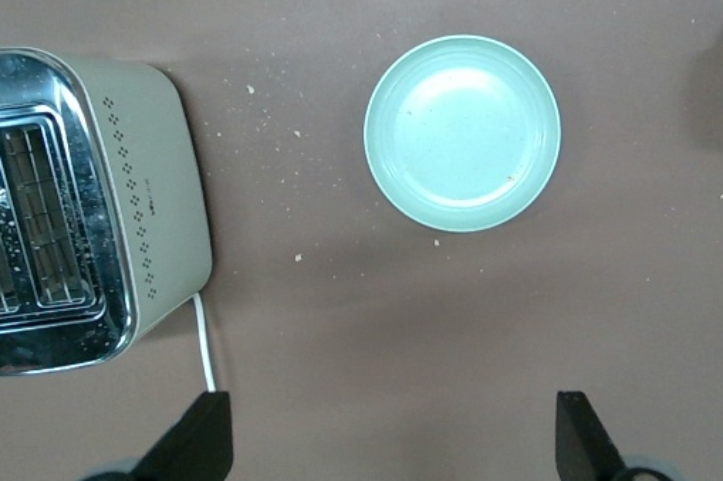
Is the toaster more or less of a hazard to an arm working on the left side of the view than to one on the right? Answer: more
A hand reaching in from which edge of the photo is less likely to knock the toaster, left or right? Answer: right
